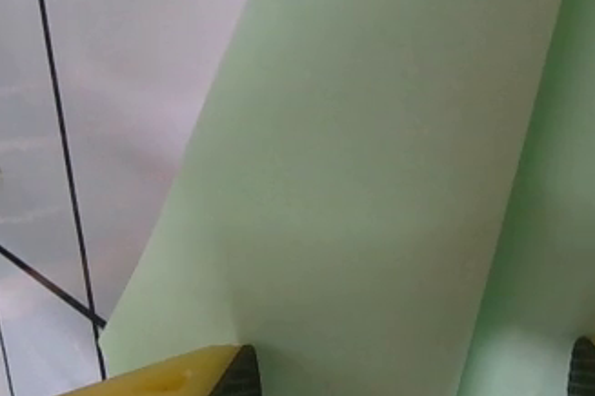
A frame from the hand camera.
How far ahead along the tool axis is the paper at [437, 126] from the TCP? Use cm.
0.7
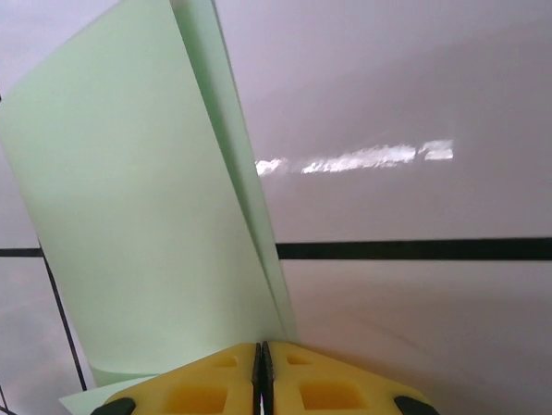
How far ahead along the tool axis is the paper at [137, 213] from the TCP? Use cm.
3.0
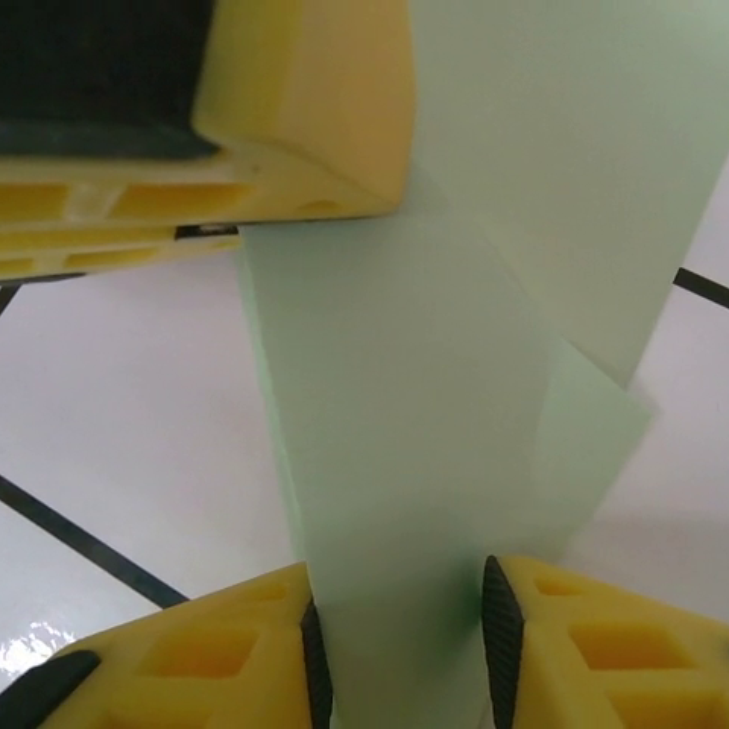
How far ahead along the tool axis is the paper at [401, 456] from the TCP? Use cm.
2.3
